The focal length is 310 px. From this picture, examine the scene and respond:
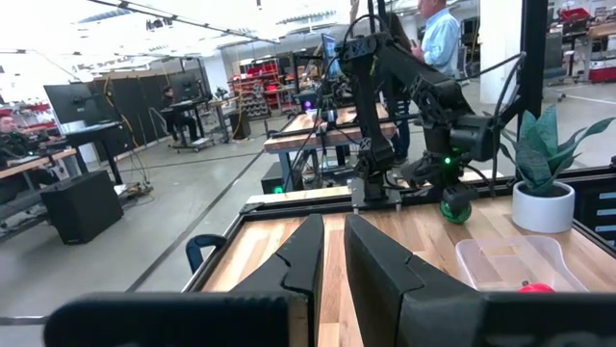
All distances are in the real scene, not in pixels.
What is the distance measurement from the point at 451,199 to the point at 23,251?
3887 millimetres

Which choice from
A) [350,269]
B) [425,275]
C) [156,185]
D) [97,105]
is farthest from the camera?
[156,185]

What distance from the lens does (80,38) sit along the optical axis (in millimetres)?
4550

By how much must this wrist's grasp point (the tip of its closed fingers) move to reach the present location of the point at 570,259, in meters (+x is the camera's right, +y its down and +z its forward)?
(0.421, 0.119, 0.402)

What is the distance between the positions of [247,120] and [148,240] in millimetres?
3082

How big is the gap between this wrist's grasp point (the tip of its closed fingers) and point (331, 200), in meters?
0.758

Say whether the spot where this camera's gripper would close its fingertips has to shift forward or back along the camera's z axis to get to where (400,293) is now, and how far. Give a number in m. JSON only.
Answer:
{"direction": "back", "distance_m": 0.051}

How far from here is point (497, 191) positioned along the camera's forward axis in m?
0.752

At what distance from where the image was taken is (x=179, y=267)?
228.7 centimetres

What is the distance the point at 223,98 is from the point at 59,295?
372.7 centimetres

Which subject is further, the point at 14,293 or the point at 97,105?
the point at 97,105

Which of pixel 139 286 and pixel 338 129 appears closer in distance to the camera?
pixel 338 129

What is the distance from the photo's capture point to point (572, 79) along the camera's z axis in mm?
4792

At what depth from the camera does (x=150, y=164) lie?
528.3cm

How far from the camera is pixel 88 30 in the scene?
14.965ft

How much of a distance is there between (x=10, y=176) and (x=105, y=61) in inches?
105.84

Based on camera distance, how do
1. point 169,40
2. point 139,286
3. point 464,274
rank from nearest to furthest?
1. point 464,274
2. point 139,286
3. point 169,40

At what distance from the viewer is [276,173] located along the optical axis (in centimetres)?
238.7

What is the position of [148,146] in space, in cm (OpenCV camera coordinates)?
(-278.0, -50.9, 533.7)

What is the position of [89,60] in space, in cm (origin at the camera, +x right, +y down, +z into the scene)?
(-335.8, -176.5, 467.9)

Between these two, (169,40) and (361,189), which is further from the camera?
(169,40)

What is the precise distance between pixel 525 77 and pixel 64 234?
362.5 cm

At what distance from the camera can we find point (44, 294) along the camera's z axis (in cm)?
222.7

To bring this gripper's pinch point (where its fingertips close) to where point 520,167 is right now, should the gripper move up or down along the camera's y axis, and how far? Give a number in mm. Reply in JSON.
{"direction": "up", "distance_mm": 37}

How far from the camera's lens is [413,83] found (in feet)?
2.088

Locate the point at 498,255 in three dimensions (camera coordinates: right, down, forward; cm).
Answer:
(33.4, 14.1, 54.9)

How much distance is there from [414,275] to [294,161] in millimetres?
1933
